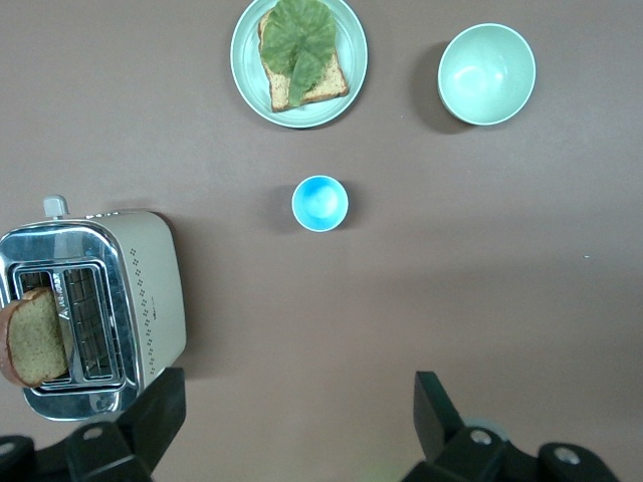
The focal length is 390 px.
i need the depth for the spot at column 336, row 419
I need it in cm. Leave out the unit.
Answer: 67.5
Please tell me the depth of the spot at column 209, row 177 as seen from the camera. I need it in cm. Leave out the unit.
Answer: 61.3
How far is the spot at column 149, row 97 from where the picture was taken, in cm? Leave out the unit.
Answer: 59.4
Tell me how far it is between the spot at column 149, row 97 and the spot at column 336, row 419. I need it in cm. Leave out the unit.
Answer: 60.9
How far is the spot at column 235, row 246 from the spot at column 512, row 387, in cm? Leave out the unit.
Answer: 52.8
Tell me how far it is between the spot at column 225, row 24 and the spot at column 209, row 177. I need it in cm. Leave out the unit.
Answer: 22.8
